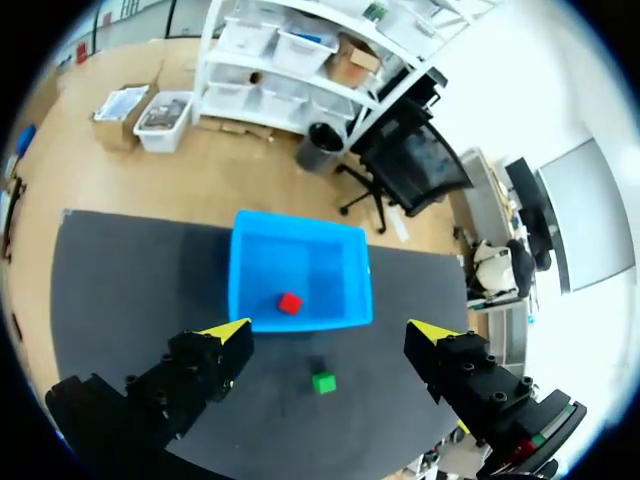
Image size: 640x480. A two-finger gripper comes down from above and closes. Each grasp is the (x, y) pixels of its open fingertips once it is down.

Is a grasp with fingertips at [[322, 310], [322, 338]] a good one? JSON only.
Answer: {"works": true}

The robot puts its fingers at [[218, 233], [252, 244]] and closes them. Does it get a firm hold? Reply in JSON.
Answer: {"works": true}

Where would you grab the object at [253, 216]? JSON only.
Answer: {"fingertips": [[302, 315], [303, 335]]}

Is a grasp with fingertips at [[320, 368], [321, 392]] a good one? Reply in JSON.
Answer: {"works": true}

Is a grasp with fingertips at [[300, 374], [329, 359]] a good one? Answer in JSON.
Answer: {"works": false, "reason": "misses"}

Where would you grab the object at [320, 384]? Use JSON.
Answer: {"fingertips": [[306, 388], [335, 373]]}

